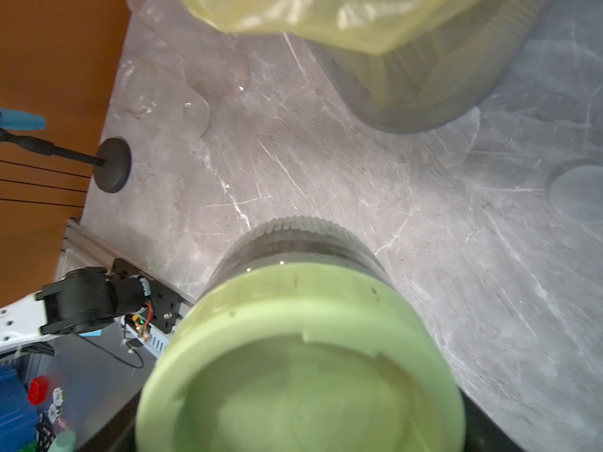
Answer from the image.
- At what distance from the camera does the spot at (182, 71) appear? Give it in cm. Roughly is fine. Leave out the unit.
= 50
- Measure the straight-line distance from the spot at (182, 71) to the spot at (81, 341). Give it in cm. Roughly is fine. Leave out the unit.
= 60
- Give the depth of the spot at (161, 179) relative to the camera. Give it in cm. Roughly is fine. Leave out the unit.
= 51
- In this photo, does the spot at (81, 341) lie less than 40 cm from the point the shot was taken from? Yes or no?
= no
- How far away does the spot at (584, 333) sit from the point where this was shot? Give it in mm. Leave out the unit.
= 260
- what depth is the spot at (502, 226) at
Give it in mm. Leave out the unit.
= 288
